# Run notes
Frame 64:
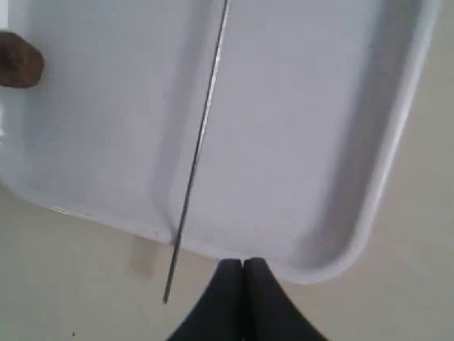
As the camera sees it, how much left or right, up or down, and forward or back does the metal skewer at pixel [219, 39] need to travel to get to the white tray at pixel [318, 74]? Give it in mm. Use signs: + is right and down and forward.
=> [43, 16, -4]
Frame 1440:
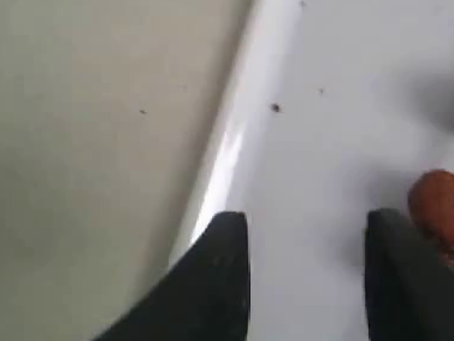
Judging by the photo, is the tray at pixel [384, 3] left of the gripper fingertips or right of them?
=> right
